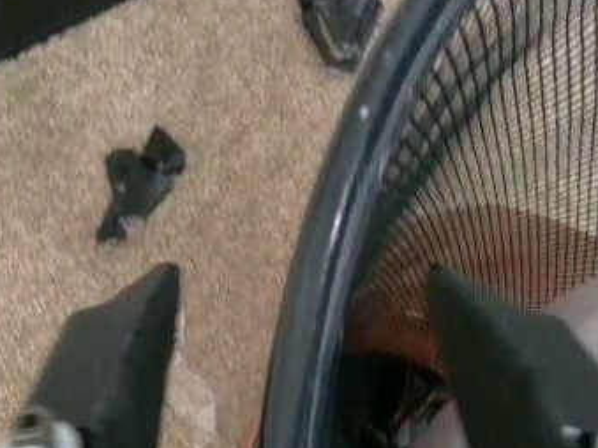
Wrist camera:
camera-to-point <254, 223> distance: 372 mm
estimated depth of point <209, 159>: 376 mm
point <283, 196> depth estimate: 382 mm
